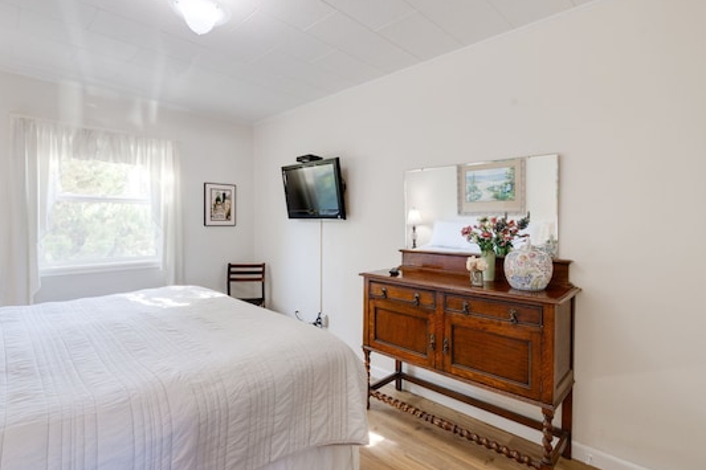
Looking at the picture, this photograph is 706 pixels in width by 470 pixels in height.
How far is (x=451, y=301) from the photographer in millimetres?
2186

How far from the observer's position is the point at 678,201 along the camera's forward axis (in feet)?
6.20

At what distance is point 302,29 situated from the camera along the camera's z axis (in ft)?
7.57

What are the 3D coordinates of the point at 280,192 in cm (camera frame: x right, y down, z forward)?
(-86, -50, 424)

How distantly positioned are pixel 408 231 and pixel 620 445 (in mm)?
1781

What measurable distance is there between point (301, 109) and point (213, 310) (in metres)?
2.52

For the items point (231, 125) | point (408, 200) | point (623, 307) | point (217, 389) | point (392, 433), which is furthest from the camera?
point (231, 125)

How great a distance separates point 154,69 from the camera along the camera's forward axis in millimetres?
2891

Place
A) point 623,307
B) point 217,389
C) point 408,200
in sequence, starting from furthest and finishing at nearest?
point 408,200
point 623,307
point 217,389

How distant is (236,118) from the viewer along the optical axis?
429 cm

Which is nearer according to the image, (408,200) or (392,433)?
(392,433)

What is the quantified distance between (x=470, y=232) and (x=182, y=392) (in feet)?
6.02

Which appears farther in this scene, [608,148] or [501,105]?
[501,105]

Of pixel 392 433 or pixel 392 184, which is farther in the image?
pixel 392 184

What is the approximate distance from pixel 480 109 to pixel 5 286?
4055mm

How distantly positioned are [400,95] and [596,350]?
222cm

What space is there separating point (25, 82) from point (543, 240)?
4.29m

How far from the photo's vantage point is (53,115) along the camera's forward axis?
318cm

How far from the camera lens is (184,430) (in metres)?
1.16

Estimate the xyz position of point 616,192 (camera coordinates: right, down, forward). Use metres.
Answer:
(1.44, -0.23, 2.06)

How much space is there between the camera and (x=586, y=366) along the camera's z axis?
86.0 inches

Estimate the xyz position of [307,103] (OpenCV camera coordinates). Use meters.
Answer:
(-0.48, -1.38, 3.79)

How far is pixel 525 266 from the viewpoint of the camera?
2.03 m
